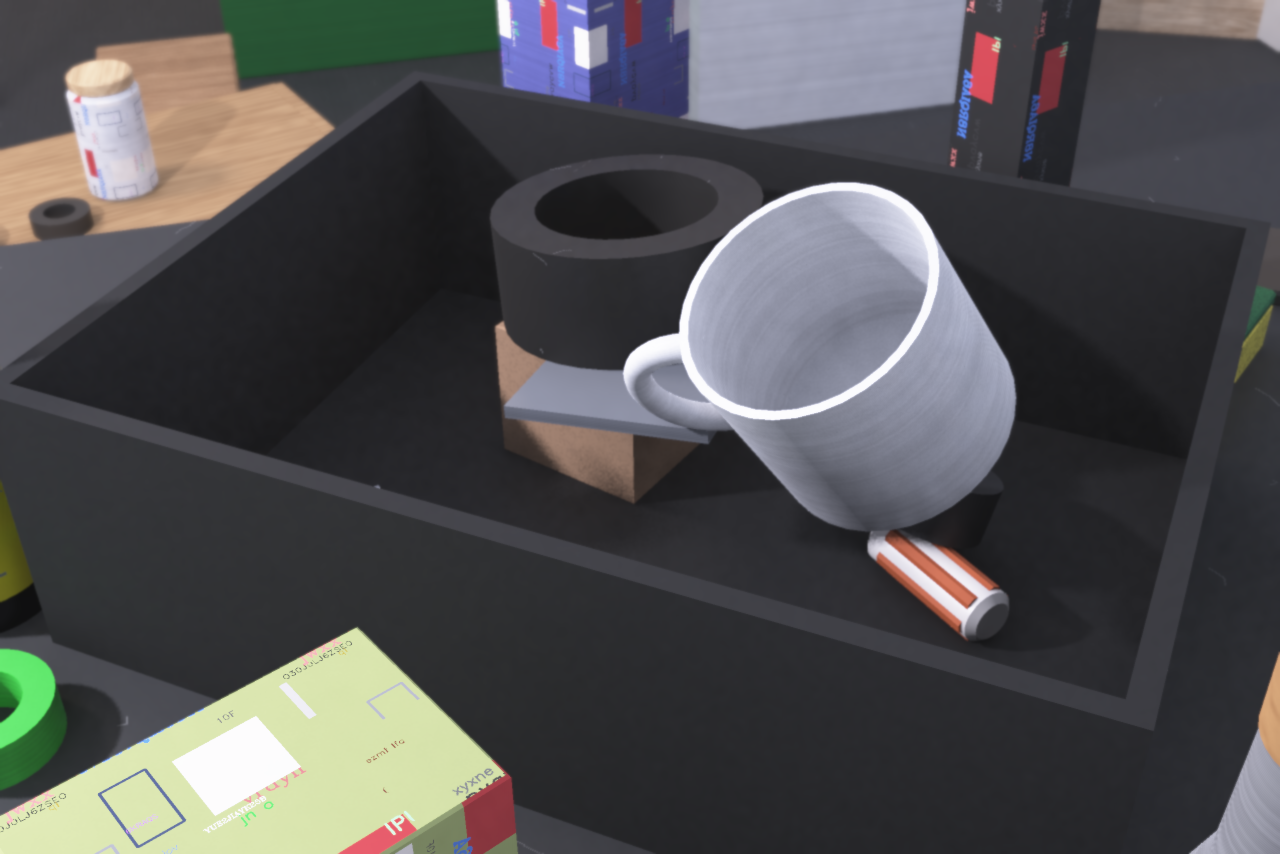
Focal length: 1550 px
distance camera the spot at pixel (187, 133)
Use metres.

1.768

How far are the spot at pixel (187, 133) and the screwdriver seen at (942, 582) from each other (metres)?

1.391

Please compute the straight-line distance between the spot at pixel (1014, 494) and the spot at pixel (140, 51). Use metres.

1.971

What's the spatial distance between the mug seen at (824, 334) and the spot at pixel (104, 513) (metres)?

0.266

Determine the distance from the spot at pixel (772, 363) to the spot at pixel (905, 352). Use metres.

0.102

how far away is the spot at pixel (104, 513) from the camera in this shot
Use metres.

0.545

